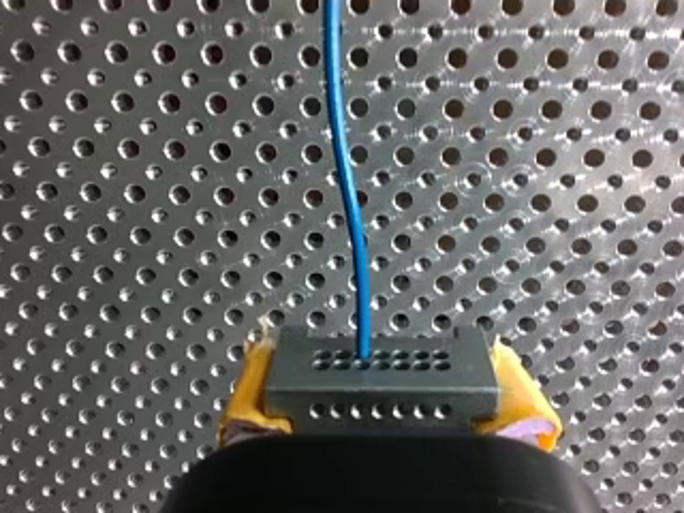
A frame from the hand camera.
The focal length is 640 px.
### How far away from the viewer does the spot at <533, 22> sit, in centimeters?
25.5 cm

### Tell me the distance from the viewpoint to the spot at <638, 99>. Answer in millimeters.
261 mm

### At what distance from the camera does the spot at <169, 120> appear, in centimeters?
28.2 cm

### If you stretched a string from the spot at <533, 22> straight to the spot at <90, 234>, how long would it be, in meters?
0.215 m

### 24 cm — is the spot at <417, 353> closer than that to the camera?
yep

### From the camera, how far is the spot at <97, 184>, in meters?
0.296 m

